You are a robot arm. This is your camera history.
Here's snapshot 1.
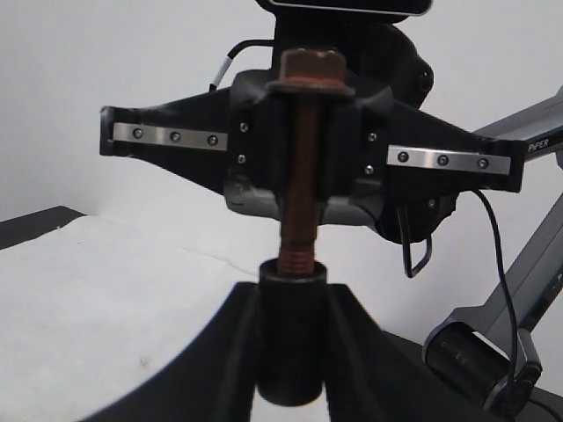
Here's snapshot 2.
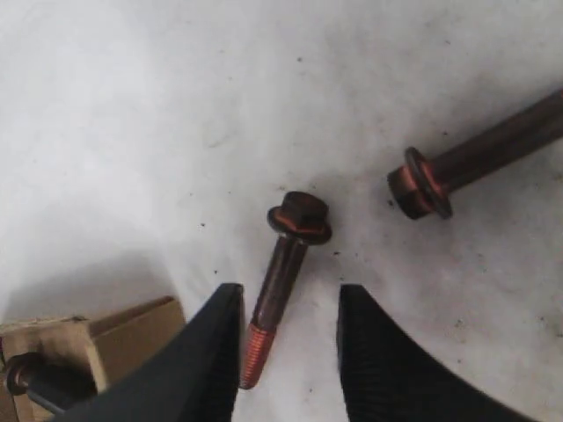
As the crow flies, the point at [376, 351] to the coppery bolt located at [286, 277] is 6.0 centimetres.
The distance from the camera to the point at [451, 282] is 12.6 centimetres.
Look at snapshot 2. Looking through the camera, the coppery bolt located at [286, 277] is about 14.2 centimetres away.
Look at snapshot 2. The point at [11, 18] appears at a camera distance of 20.8 centimetres.
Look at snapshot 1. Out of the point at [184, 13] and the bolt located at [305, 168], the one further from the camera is the point at [184, 13].
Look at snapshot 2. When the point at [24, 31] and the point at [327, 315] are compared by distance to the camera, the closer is the point at [327, 315].
